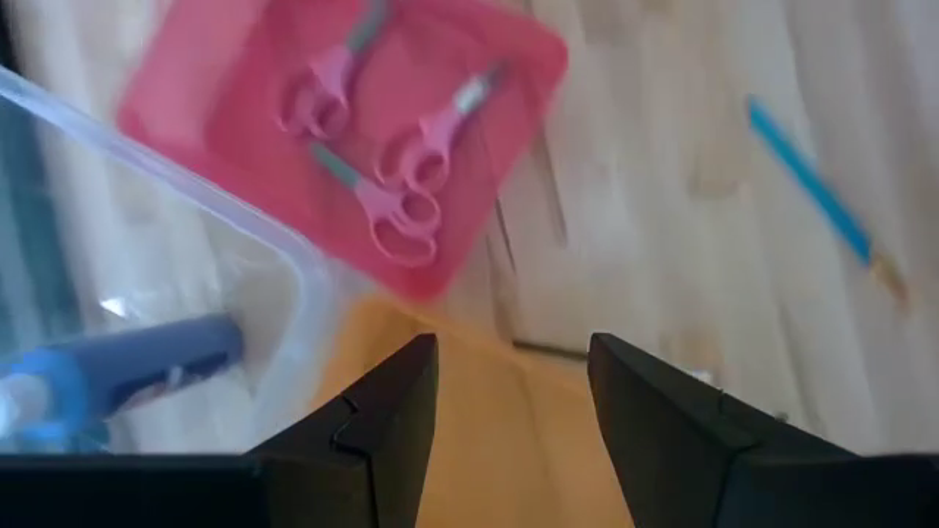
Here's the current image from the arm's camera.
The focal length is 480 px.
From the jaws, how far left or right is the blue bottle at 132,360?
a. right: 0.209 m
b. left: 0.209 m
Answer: b.
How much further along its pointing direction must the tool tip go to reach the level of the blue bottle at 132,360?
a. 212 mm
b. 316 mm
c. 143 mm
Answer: c.
